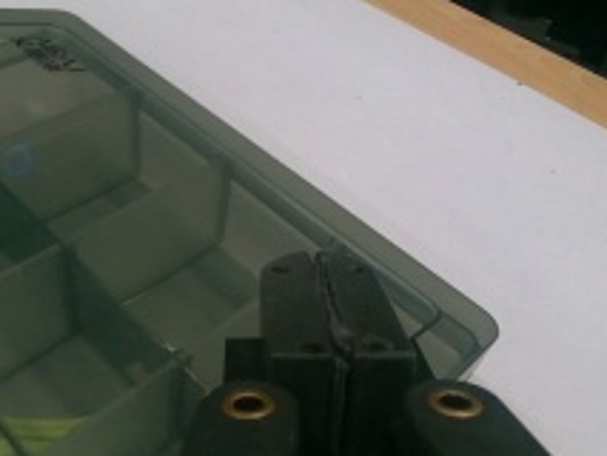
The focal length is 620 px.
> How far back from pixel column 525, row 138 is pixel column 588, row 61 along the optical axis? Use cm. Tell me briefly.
159.6cm behind.
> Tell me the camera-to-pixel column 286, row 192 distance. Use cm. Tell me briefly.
The camera is 19.6cm from pixel column 286, row 192.
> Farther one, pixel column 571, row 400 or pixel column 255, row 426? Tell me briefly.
That would be pixel column 571, row 400.
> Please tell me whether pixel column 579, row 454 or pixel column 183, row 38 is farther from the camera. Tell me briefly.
Pixel column 183, row 38 is more distant.
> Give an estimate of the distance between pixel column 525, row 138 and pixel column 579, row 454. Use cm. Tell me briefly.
That's roughly 17.1cm.
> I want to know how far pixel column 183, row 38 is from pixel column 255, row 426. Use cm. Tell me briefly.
My estimate is 30.1cm.
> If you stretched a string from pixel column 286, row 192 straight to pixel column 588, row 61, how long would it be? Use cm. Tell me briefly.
My estimate is 197.4cm.
